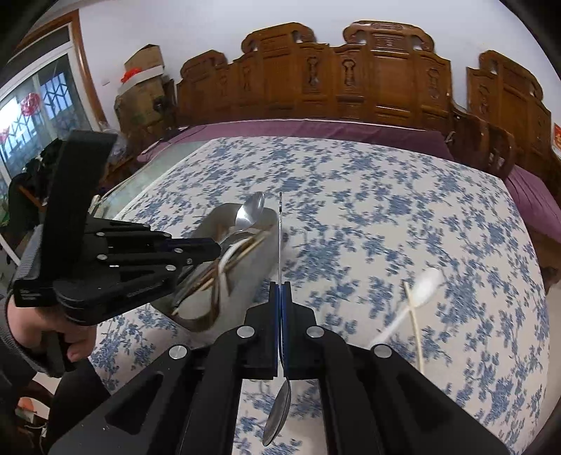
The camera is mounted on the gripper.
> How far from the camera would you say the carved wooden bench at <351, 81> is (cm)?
Looks like 93.6 centimetres.
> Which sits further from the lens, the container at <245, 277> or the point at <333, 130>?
the point at <333, 130>
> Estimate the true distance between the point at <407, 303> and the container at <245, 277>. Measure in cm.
Straight line: 21.2 centimetres.
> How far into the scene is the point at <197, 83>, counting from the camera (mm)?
It's 1381 millimetres away.
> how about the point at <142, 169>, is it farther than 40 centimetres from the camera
yes
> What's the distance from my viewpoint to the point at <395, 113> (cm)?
I'd estimate 91.1 centimetres.
